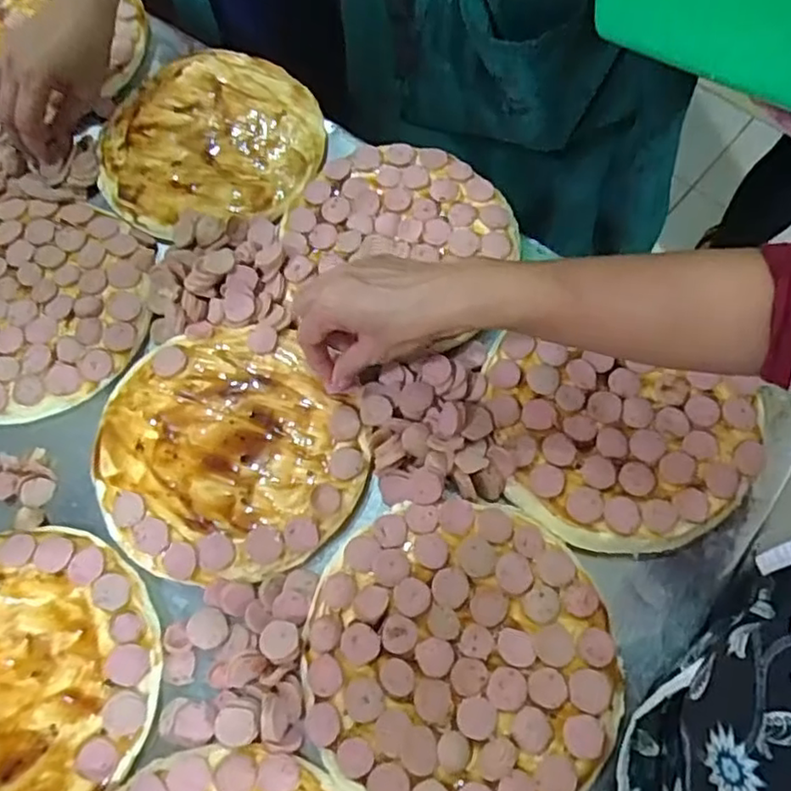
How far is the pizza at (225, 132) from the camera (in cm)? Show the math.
Edge pixels: (97, 148), (327, 146)
Actual size ≈ 20.9 cm
Size in pixels = √((327 - 97)² + (148 - 146)²) = 230 px
Focal length ≈ 670 px
Depth = focal length × actual size / size in pixels = 670 × 20.9 / 230 = 60.9 cm
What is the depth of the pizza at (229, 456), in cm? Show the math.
Edge pixels: (90, 468), (370, 468)
Actual size ≈ 20.6 cm
Size in pixels = 370 - 90 = 280 px
Depth = focal length × actual size / size in pixels = 670 × 20.6 / 280 = 49.3 cm
